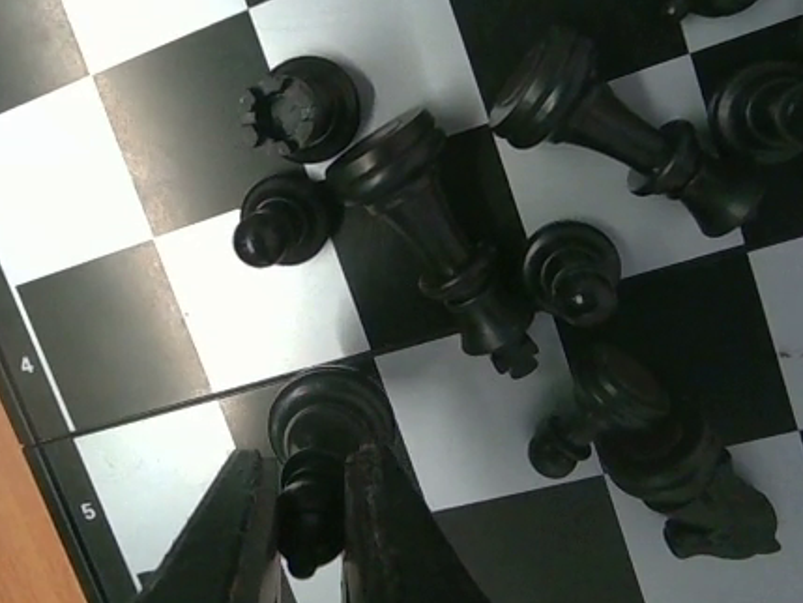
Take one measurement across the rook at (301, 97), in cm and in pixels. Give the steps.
True span ~ 1.7 cm
Opposite edges: (301, 57), (301, 163)
Span in pixels = 163 - 57 = 106 px
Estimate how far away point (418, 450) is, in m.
0.133
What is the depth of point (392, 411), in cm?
13.2
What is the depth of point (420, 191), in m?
0.110
